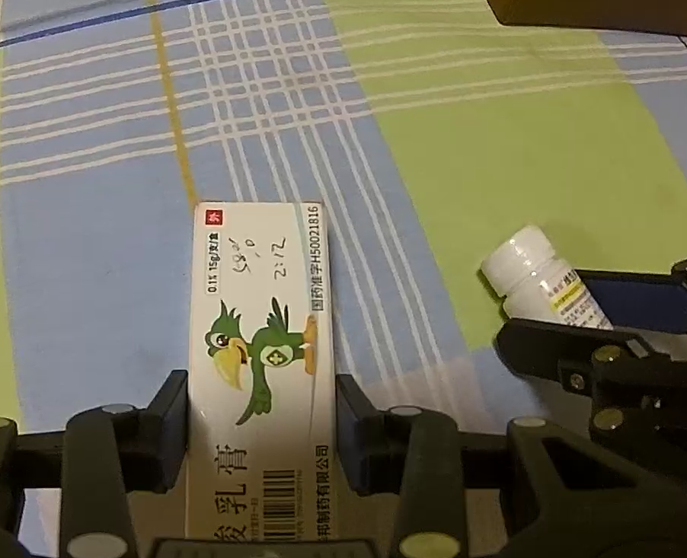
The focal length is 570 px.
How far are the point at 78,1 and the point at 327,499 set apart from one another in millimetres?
227

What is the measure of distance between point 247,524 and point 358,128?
147 millimetres

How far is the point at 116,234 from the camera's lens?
18.1cm

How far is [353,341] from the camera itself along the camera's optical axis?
0.600 ft

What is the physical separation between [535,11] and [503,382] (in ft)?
0.582

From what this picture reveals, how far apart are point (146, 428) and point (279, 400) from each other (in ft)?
0.145

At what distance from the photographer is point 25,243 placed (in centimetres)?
17.3

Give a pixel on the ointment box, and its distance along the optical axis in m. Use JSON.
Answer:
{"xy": [261, 345], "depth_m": 0.148}

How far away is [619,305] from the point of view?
0.570ft

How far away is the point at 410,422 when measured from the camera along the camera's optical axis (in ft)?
0.344

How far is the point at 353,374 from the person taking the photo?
17.9cm

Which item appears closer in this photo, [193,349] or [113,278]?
[193,349]

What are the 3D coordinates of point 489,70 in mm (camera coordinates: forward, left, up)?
(237, -67, 91)

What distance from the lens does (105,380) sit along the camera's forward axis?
6.44 inches

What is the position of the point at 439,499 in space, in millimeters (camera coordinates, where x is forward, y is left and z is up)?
(75, -14, -31)

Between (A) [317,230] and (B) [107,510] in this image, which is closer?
(B) [107,510]

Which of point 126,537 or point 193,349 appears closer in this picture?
point 126,537

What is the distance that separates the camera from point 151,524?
14.6cm
